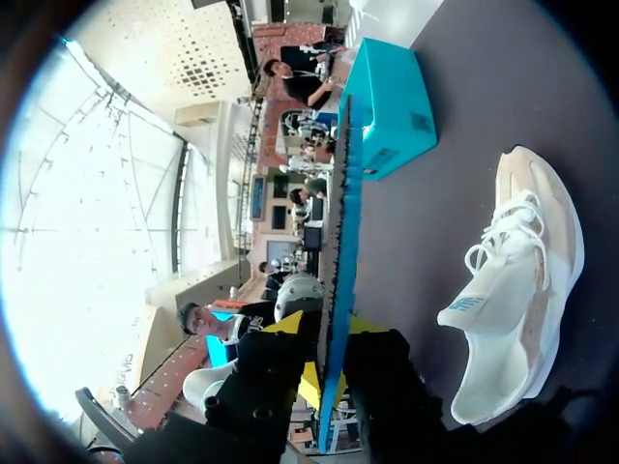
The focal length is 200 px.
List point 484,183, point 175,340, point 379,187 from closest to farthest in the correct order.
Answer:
point 484,183
point 379,187
point 175,340

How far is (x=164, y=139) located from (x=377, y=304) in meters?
8.727

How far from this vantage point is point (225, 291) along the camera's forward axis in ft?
24.169

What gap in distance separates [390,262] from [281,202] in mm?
6901

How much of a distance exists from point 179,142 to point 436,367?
31.680 feet

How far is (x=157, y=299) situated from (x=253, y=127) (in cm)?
696.6

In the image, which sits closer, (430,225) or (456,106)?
(456,106)

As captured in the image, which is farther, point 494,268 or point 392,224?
point 392,224

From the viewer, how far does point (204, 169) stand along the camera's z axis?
22.644 ft

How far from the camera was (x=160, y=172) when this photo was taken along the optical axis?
5.407m

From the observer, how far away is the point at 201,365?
2707 mm

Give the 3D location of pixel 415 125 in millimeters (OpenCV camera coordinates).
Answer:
(176, -217, 320)

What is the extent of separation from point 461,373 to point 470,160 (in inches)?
13.83

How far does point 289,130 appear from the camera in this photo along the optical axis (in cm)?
618.2

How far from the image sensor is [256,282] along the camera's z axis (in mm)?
7537

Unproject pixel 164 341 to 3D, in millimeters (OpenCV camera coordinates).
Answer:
(-4532, 2972, 3899)

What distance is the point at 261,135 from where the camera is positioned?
6591 mm

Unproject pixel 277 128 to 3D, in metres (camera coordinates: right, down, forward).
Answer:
(-1.707, -4.010, 6.545)

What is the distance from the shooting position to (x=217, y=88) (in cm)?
518.0

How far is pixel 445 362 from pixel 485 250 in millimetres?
270

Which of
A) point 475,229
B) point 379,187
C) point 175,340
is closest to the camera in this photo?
point 475,229

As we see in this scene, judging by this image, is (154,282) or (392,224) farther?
(154,282)

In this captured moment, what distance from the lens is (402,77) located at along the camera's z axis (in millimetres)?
314
